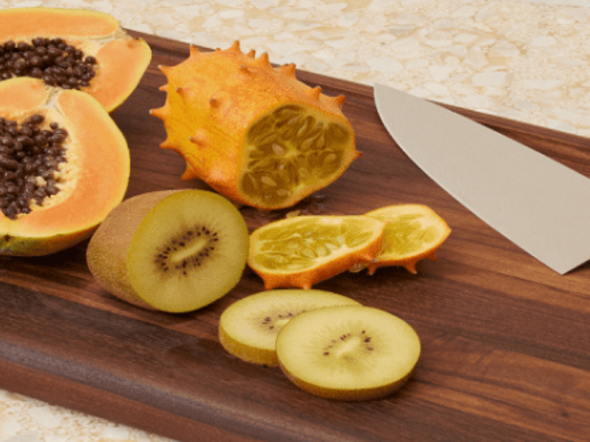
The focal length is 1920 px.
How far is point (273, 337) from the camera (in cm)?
91.0
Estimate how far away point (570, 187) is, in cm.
103.7
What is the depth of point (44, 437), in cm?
90.8
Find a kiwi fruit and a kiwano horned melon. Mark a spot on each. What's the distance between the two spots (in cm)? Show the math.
Kiwi fruit: pixel (170, 250), depth ≈ 93.4 cm
Kiwano horned melon: pixel (253, 129), depth ≈ 99.7 cm
Difference across the image ≈ 6.8 cm
Depth difference = 99.7 − 93.4 = 6.3 cm
Straight-line distance = √(difference across the image² + depth difference²) = √(6.8² + 6.3²) = 9.3 cm
